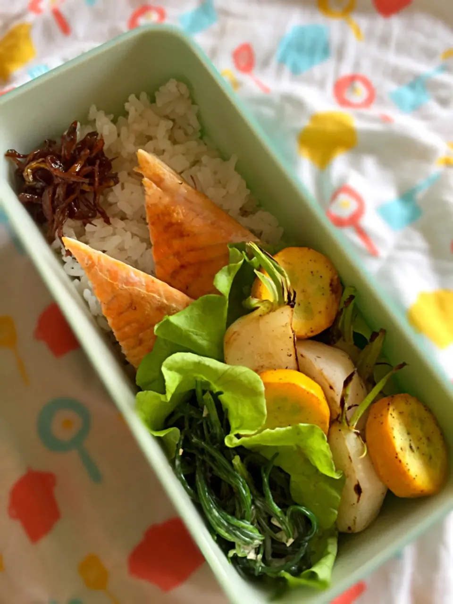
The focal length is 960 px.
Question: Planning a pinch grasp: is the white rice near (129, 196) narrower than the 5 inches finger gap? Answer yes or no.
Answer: Yes

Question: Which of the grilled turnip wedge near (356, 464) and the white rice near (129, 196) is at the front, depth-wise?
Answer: grilled turnip wedge

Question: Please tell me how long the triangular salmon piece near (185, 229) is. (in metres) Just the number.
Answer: 0.067

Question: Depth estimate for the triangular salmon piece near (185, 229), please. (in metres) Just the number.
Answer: 0.399

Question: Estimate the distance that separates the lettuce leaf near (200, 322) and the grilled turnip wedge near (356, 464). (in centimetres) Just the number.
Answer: 8.0

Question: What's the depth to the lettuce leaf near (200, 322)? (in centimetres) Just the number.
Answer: 37.0

